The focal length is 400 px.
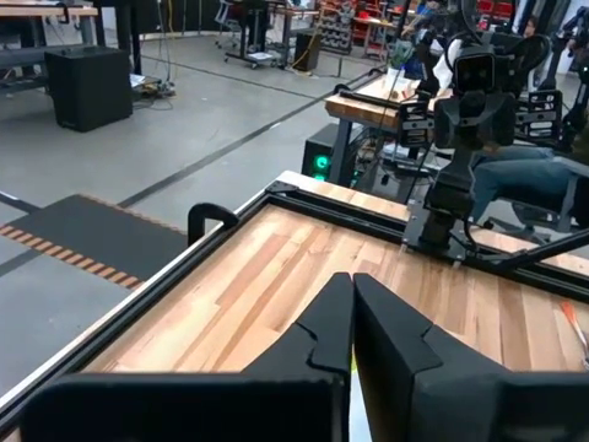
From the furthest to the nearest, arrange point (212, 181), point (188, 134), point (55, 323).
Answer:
point (188, 134) → point (212, 181) → point (55, 323)

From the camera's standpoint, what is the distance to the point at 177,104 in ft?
14.31

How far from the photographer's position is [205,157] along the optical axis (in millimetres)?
3303

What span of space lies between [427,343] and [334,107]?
74.05 inches

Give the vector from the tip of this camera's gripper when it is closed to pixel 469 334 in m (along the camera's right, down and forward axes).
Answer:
(0.263, 0.162, 0.507)

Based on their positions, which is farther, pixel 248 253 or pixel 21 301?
pixel 21 301

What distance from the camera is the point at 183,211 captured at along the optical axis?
255.1 centimetres

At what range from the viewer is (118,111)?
375.8 centimetres

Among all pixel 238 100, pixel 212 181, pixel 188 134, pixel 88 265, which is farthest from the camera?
pixel 238 100

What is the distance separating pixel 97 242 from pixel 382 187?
1.88 m

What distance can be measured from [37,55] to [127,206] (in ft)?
7.24

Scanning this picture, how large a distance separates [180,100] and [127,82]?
82.1 centimetres

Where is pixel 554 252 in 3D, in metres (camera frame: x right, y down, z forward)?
(0.484, 0.058, 0.704)

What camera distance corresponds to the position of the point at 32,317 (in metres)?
1.71

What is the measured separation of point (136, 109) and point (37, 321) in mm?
2892

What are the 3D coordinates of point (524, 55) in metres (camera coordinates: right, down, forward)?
(0.319, -0.229, 0.528)

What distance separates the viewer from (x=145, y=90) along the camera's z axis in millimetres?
4346

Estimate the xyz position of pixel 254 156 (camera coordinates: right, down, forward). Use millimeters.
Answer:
(-335, -552, 3449)

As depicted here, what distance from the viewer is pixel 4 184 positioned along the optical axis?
260.4 centimetres

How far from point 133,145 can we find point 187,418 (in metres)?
3.62

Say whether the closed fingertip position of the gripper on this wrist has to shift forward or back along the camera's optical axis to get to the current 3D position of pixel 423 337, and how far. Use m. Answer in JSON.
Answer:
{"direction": "back", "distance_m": 0.041}

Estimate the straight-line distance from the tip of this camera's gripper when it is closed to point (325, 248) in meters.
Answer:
0.67

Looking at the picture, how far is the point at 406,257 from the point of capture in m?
0.78

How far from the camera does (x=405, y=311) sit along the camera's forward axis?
8.0cm

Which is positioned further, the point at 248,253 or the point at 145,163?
the point at 145,163

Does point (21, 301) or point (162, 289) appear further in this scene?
point (21, 301)

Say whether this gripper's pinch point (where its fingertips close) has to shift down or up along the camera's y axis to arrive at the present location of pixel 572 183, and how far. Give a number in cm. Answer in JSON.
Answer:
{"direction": "up", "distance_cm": 16.7}
